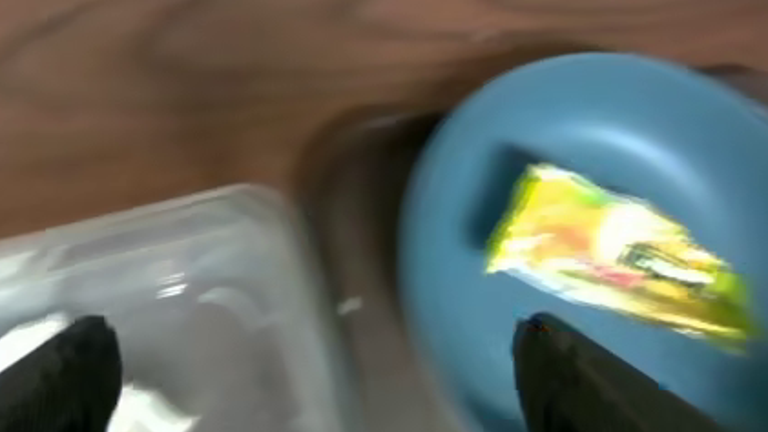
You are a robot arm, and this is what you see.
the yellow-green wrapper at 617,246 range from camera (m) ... 0.279
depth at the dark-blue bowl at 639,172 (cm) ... 30.6
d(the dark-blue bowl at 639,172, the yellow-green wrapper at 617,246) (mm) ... 50
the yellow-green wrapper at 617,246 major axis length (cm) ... 12.1
